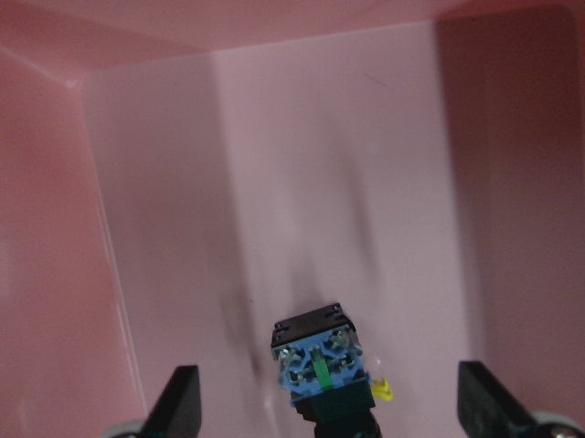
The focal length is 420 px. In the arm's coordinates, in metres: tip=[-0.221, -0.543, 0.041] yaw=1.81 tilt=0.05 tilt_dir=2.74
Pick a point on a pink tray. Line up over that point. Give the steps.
Pink tray: pixel (54, 229)
Going straight down, the gripper lands at: (323, 358)
Error right in the picture ≈ -0.099 m
Error up in the picture ≈ 0.057 m
Picture right, in the arm's axes = (cos(yaw), sin(yaw)) = (cos(1.81), sin(1.81)) = (-0.237, 0.972)
Picture up, in the arm's axes = (-sin(yaw), cos(yaw)) = (-0.972, -0.237)
Move = error right × picture right + error up × picture up = -0.099 × (-0.237, 0.972) + 0.057 × (-0.972, -0.237) = (-0.032, -0.110) m
New position = tip + move = (-0.221, -0.543) + (-0.032, -0.110) = (-0.253, -0.653) m
Length of the move = √((-0.032)² + (-0.110)²) = 0.115 m
Lined up to begin with (within 0.02 m)? 0.115 ≥ 0.02, so no
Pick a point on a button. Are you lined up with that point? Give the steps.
Button: pixel (320, 365)
Going straight down, the gripper lands at: (323, 358)
Error right in the picture ≈ -0.001 m
Error up in the picture ≈ -0.003 m
Picture right, in the arm's axes = (cos(yaw), sin(yaw)) = (cos(1.81), sin(1.81)) = (-0.237, 0.972)
Picture up, in the arm's axes = (-sin(yaw), cos(yaw)) = (-0.972, -0.237)
Move = error right × picture right + error up × picture up = -0.001 × (-0.237, 0.972) + (-0.003) × (-0.972, -0.237) = (0.003, 0.000) m
New position = tip + move = (-0.221, -0.543) + (0.003, 0.000) = (-0.218, -0.543) m
Length of the move = √(0.003² + 0.000²) = 0.003 m
Lined up (within 0.02 m)? 0.003 < 0.02, so yes
